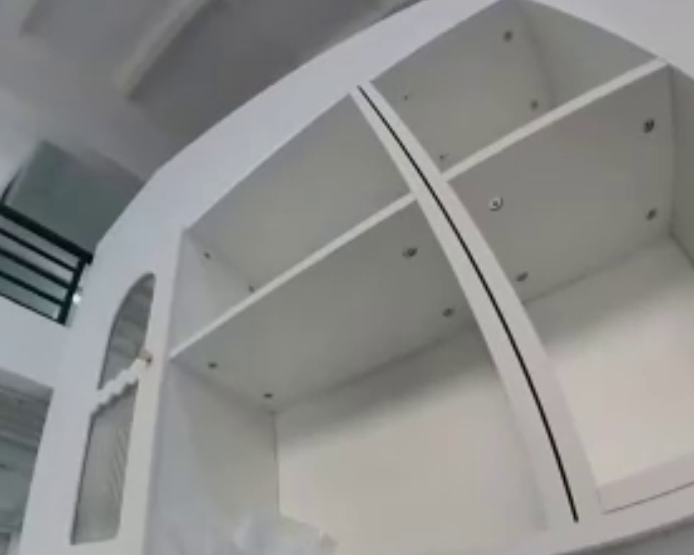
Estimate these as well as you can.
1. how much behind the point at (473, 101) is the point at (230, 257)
approximately 13.4 centimeters
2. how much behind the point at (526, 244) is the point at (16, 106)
approximately 218.4 centimeters
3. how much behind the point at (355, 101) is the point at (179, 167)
approximately 151.8 centimeters
